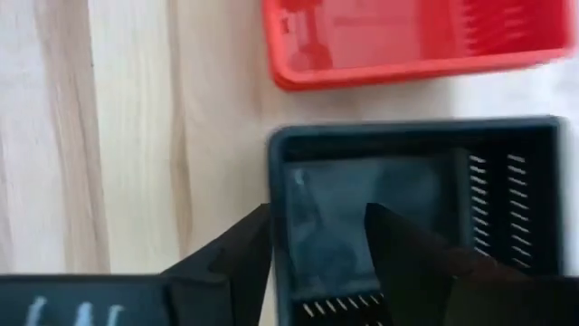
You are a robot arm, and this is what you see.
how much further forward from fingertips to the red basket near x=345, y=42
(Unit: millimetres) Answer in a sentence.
Along where the gripper points, the separation between its tips and the red basket near x=345, y=42 is 101 mm.
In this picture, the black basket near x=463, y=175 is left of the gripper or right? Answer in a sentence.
In the photo, the black basket near x=463, y=175 is found to the right of the gripper.
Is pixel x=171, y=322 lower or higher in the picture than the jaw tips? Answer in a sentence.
Pixel x=171, y=322 is lower in the picture.
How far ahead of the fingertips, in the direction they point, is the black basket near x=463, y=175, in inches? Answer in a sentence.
Projected onto the approach axis, the distance from the fingertips to the black basket near x=463, y=175 comes to 3.4 in.
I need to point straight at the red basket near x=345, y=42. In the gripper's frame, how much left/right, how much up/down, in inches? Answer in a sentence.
To center the red basket near x=345, y=42 on the tool axis, the gripper moves 0.9 in to the right and 2.5 in up.
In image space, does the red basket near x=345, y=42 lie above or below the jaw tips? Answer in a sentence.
In the 2D image, the red basket near x=345, y=42 is above the jaw tips.
